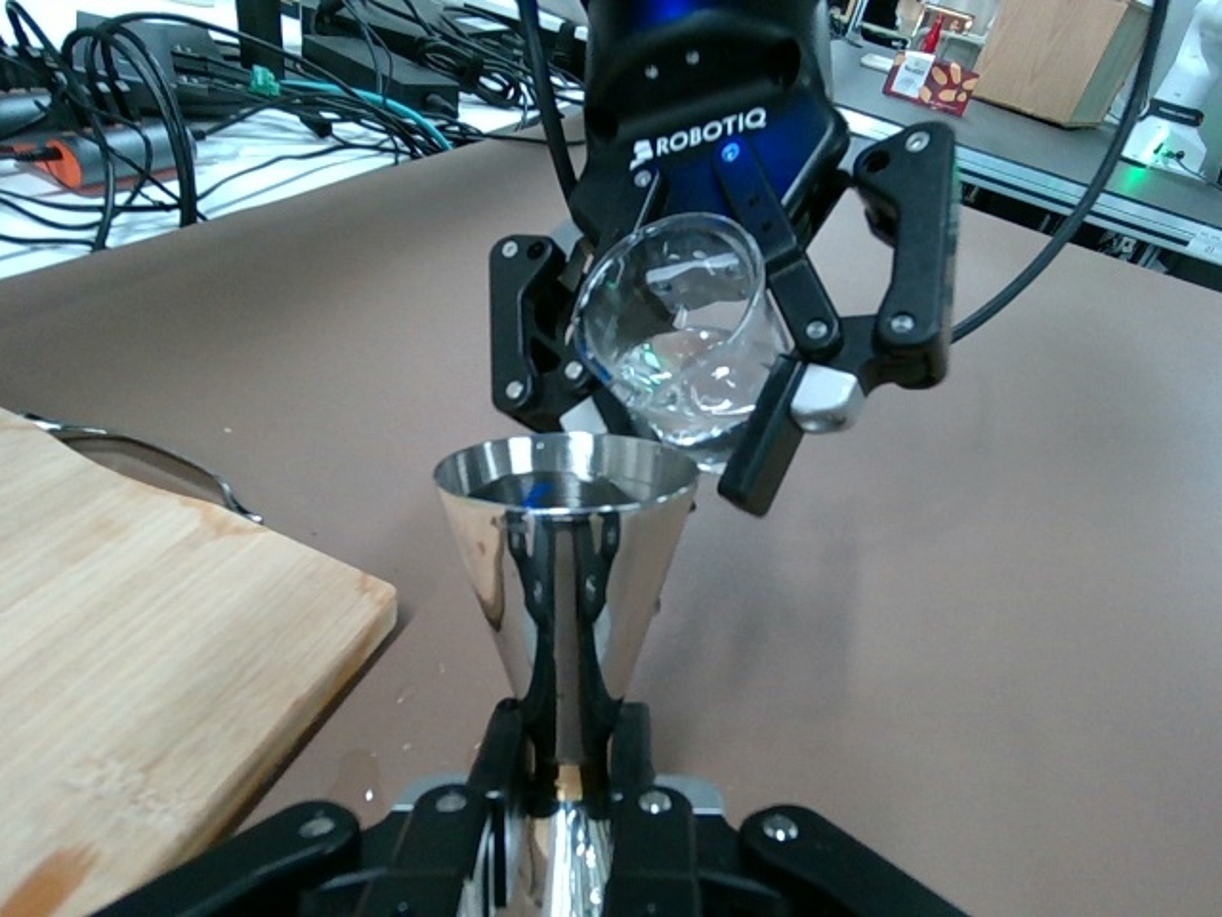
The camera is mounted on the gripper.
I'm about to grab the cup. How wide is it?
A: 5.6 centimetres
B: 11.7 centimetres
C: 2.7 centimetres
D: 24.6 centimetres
A
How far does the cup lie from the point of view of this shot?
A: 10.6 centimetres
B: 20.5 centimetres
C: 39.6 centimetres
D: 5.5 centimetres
B
